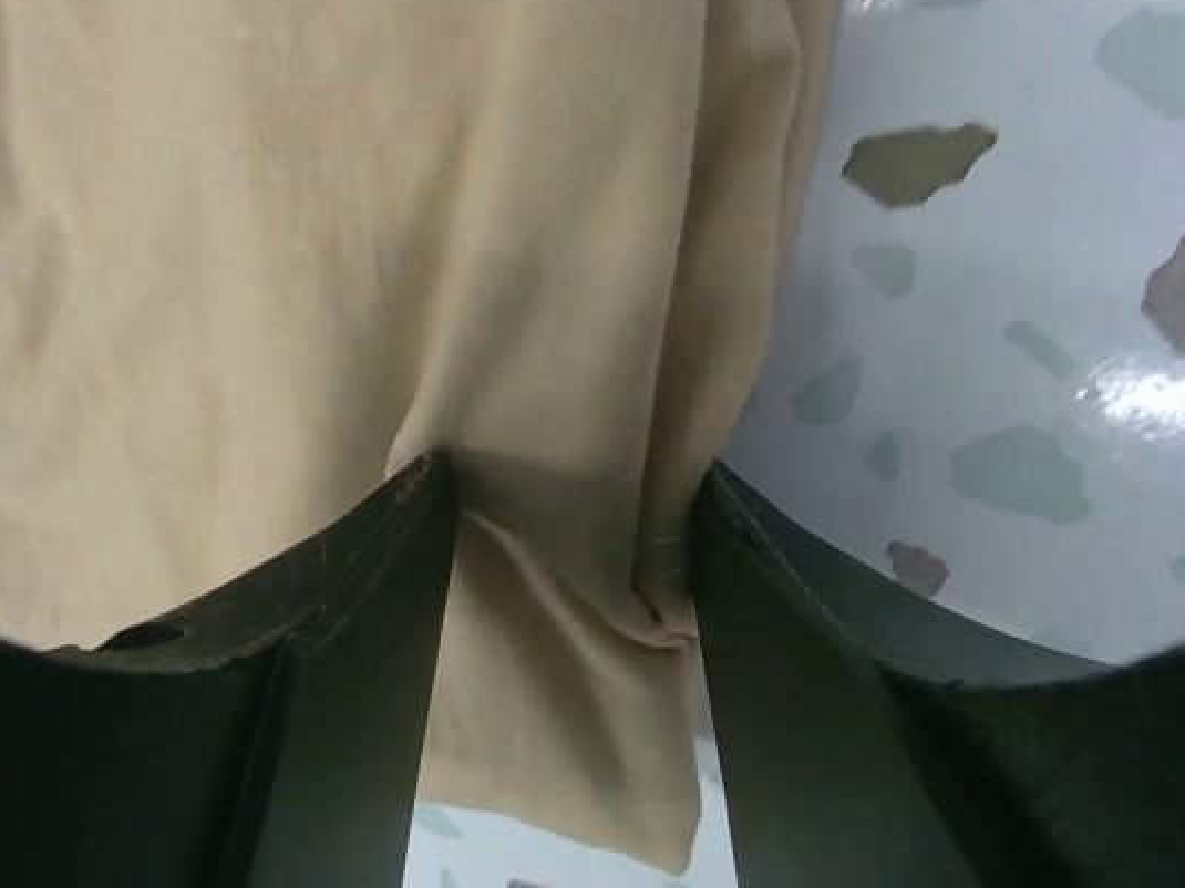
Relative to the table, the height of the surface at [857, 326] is 0.0 in.
